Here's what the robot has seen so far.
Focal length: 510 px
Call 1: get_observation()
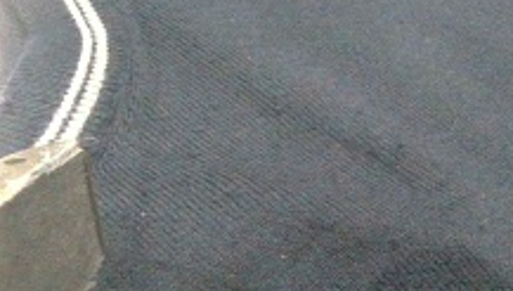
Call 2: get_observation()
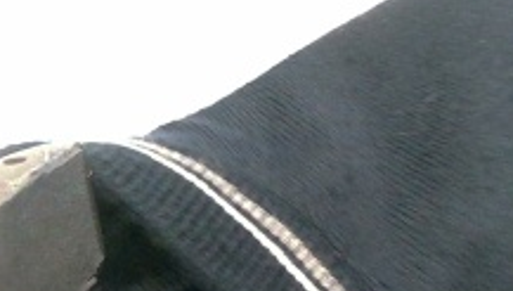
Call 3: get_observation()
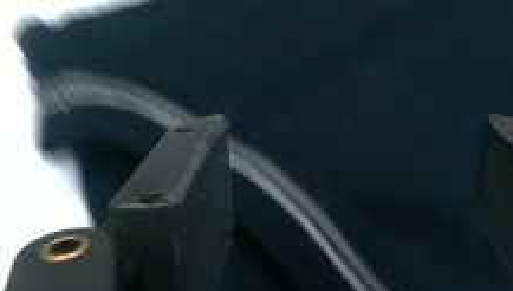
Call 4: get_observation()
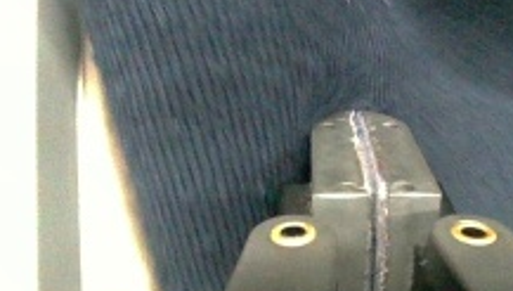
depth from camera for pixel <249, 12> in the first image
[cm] 19.6cm
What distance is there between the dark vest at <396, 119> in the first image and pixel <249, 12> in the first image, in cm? 7.2cm
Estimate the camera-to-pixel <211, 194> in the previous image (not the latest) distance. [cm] 10.0cm
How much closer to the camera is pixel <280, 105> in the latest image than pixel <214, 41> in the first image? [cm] 4.4cm
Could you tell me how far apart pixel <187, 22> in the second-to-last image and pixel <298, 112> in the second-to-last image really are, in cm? 6.8cm
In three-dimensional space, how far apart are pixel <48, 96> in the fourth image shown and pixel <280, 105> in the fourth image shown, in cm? 6.7cm
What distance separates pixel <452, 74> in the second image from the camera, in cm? 18.1cm
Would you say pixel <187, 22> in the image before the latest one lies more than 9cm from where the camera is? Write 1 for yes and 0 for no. 1
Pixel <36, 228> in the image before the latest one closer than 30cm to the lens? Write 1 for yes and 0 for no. 1
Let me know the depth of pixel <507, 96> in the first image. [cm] 16.3cm
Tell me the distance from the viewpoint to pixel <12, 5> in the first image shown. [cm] 20.1cm
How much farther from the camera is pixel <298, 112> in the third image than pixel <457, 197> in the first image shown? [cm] 5.0cm
